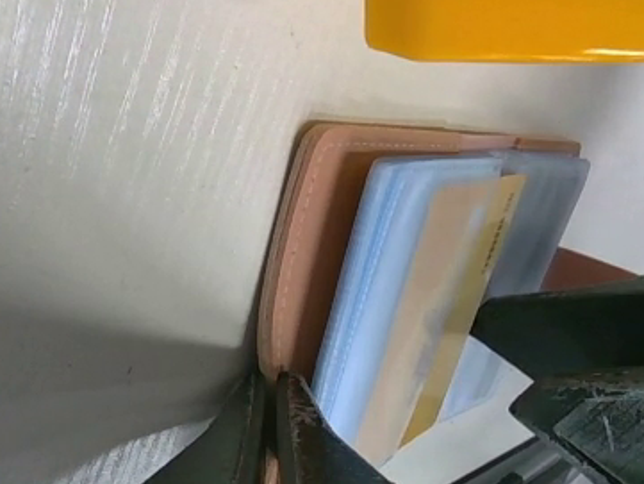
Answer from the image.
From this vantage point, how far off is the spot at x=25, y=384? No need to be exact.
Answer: From where the picture was taken, the spot at x=25, y=384 is about 10 cm away.
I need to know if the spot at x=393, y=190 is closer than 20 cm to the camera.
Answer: yep
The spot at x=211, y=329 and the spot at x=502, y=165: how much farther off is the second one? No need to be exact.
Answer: The spot at x=502, y=165 is farther from the camera than the spot at x=211, y=329 by 6 cm.
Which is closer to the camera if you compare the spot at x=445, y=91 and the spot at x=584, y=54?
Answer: Between the spot at x=445, y=91 and the spot at x=584, y=54, the one more in the foreground is the spot at x=584, y=54.
